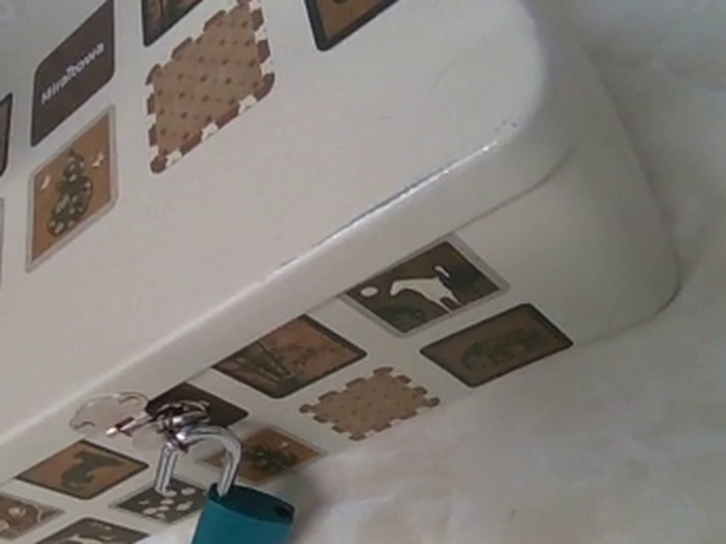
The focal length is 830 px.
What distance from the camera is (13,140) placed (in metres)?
0.258

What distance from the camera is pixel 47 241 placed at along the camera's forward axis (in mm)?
218

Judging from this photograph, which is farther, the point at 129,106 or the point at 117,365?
the point at 129,106

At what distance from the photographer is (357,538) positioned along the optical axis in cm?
22.5

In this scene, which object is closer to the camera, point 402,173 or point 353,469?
point 402,173

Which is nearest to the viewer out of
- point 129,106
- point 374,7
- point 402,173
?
point 402,173

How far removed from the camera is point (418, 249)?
0.553ft

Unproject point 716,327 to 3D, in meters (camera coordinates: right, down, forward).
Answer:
(0.079, 0.013, 0.199)

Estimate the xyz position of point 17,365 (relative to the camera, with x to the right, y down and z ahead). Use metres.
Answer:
(-0.088, 0.024, 0.202)

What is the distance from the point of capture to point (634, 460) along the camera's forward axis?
0.639 feet

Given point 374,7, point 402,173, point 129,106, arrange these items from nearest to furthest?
point 402,173 → point 374,7 → point 129,106

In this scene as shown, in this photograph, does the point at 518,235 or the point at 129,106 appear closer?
the point at 518,235

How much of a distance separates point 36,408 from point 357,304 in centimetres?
8.2

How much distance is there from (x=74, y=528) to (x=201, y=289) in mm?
123

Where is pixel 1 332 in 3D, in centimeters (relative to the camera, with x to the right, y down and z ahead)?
(-9.8, 1.6, 21.3)

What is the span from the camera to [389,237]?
16.1 centimetres

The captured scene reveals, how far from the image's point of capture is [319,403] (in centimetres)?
21.6

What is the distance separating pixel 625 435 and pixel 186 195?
4.53 inches

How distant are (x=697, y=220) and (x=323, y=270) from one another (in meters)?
0.100

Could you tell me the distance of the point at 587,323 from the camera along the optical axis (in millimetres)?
205

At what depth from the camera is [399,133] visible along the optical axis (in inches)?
6.24

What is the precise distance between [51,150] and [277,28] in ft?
0.282

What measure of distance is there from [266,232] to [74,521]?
0.134m
